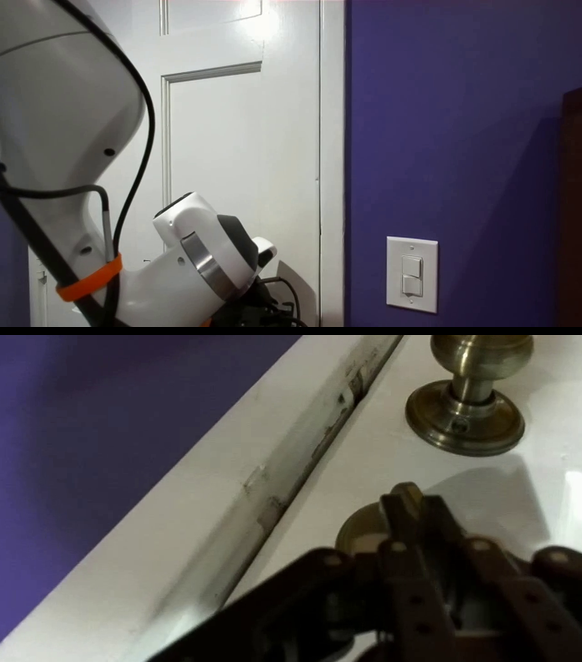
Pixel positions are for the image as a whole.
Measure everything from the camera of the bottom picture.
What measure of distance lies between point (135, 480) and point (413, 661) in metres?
0.202

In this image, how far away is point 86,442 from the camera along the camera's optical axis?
10.61 inches

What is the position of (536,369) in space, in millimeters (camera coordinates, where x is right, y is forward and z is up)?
(175, 318, 92)

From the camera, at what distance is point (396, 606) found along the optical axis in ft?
0.310

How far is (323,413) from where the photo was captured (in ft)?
0.872

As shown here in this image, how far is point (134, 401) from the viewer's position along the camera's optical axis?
0.294 metres

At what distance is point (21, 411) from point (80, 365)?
0.176 ft

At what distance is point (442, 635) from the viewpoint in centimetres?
8.6

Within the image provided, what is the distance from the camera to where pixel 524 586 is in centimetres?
10.0

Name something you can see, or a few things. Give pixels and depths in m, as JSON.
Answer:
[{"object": "round brass knob", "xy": [482, 348], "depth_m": 0.227}, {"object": "brass top lock", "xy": [360, 522], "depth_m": 0.214}]

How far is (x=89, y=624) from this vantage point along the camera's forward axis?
16.9cm

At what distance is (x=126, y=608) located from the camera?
0.173 m

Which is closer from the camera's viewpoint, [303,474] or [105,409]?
[303,474]

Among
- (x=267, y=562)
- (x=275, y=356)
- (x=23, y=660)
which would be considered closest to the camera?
(x=23, y=660)

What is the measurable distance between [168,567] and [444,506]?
0.105 m

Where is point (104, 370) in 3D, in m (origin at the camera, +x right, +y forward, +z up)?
(-0.122, 0.316, 0.085)

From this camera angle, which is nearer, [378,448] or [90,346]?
[378,448]

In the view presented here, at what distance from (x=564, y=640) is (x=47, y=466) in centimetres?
25.2
